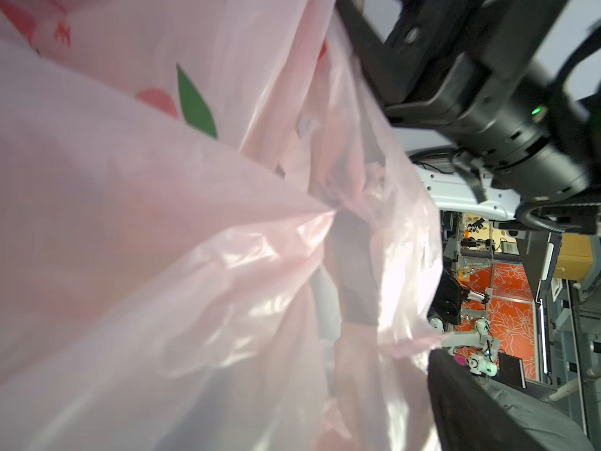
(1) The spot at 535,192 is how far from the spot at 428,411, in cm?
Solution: 15.0
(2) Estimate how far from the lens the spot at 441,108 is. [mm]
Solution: 106
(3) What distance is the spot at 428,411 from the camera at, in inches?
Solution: 4.0
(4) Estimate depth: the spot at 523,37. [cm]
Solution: 9.2
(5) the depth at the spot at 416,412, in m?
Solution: 0.103
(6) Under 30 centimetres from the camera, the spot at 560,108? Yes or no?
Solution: Yes.
